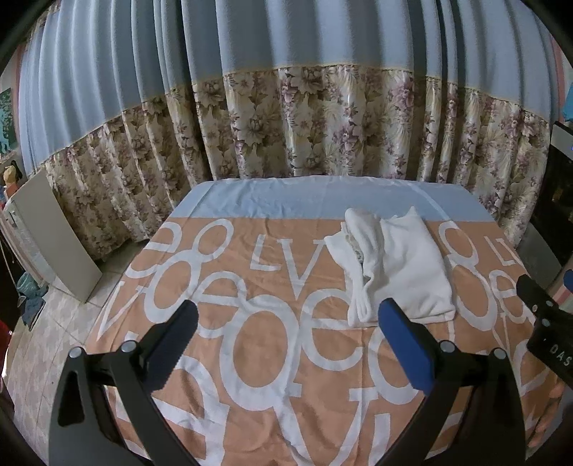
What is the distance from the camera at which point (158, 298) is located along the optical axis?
0.376 meters

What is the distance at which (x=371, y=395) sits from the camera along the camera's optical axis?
0.214m

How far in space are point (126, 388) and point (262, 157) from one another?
3.077ft

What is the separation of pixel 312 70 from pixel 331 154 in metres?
0.376

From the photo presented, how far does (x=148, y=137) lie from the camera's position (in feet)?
2.833

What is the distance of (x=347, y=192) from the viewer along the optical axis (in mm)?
630

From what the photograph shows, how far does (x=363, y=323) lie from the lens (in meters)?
0.307

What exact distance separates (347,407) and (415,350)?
0.733 feet

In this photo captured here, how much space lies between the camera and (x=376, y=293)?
0.305 m

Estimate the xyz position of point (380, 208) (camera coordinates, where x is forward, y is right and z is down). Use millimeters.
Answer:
(554, 254, -73)

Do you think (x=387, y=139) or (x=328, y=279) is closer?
(x=328, y=279)

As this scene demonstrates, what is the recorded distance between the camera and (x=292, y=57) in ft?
2.005

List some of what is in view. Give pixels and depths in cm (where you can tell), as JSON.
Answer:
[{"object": "white garment", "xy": [398, 265], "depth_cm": 33.6}, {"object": "white panel", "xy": [54, 237]}, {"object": "orange bed sheet", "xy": [251, 323], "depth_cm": 33.0}]

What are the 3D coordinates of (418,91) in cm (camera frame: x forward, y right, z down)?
(61.5, 51.8, -56.3)

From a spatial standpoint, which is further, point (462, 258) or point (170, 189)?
point (170, 189)

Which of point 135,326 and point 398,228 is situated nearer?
point 135,326

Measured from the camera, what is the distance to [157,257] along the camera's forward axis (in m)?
0.467

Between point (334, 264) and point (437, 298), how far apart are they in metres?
0.206
